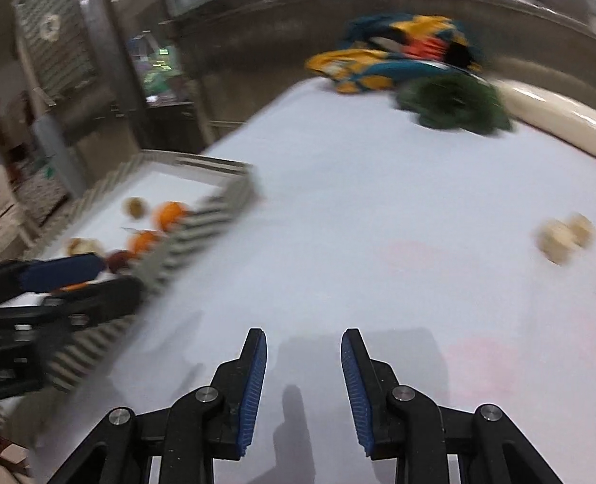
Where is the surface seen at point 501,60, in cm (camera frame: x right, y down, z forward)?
(41.8, -38.8, 41.4)

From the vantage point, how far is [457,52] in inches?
16.21

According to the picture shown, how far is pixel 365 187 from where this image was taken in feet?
0.86

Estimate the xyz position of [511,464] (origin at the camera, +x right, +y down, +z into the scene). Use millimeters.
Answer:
(55, 55, 43)

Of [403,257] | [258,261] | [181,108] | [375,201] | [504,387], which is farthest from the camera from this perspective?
[181,108]

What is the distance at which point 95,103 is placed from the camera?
1.45 metres

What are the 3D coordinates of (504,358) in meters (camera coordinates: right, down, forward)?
(0.120, 0.065, 0.130)

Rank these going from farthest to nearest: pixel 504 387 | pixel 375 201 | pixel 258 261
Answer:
pixel 375 201 → pixel 258 261 → pixel 504 387

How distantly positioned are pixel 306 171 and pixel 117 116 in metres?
1.84

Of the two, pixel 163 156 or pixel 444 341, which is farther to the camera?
pixel 163 156

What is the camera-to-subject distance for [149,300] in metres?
0.21

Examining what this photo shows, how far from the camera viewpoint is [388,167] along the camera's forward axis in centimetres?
28.1

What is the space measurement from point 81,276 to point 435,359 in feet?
0.72

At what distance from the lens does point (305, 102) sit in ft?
1.55

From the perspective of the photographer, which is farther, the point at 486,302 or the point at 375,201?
the point at 375,201

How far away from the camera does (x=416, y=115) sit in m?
0.36

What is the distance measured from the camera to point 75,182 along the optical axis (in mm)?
2074

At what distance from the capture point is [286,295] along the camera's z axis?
0.19m

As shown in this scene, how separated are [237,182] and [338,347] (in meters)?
0.16

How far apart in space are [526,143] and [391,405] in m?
0.39

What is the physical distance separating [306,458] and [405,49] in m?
0.63

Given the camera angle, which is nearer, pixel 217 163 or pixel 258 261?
pixel 258 261

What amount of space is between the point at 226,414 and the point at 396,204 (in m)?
0.21
